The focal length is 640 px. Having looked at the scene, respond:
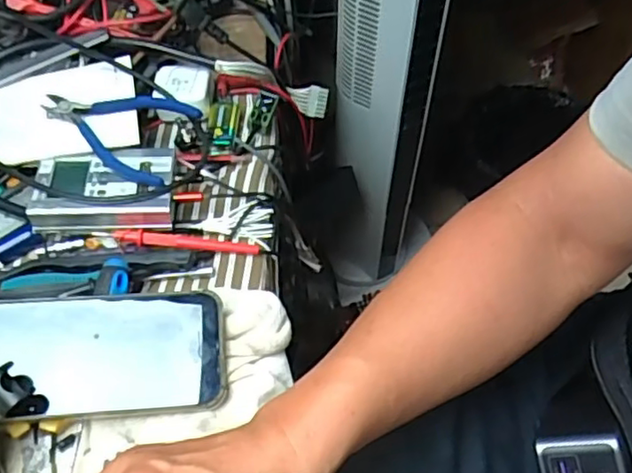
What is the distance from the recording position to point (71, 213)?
1.548 ft

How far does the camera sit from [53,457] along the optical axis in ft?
1.282

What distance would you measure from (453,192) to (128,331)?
93.6 centimetres

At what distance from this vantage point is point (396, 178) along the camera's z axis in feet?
3.227

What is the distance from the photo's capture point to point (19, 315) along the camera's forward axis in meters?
0.409

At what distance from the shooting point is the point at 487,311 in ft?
1.203

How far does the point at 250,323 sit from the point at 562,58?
4.191ft

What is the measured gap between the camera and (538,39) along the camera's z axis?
4.797 ft

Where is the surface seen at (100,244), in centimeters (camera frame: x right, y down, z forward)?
(-16.6, 0.6, 49.2)

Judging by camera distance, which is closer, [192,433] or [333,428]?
[333,428]

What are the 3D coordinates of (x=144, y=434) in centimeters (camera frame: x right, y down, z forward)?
(-10.8, 12.6, 40.0)

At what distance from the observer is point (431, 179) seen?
1218 millimetres

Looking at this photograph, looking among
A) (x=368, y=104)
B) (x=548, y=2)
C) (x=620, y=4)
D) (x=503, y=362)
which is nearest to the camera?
(x=503, y=362)

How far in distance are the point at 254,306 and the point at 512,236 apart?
183mm

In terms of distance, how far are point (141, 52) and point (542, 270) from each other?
1.235 feet

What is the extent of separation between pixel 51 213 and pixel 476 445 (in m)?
0.349

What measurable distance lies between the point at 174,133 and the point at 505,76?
1.160 meters

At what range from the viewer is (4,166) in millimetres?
487

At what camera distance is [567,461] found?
36.0cm

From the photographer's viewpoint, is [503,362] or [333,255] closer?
[503,362]

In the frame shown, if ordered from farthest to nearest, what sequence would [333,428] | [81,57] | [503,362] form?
1. [81,57]
2. [503,362]
3. [333,428]

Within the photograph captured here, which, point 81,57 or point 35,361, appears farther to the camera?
point 81,57

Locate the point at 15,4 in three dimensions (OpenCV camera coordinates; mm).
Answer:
(-254, -196, 547)
